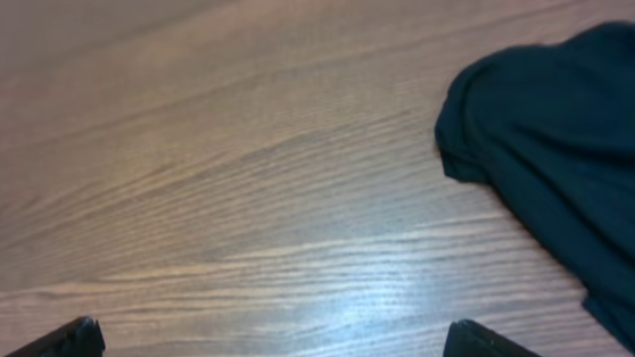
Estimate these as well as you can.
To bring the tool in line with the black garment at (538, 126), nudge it right.
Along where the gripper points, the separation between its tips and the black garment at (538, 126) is 21.7 centimetres.
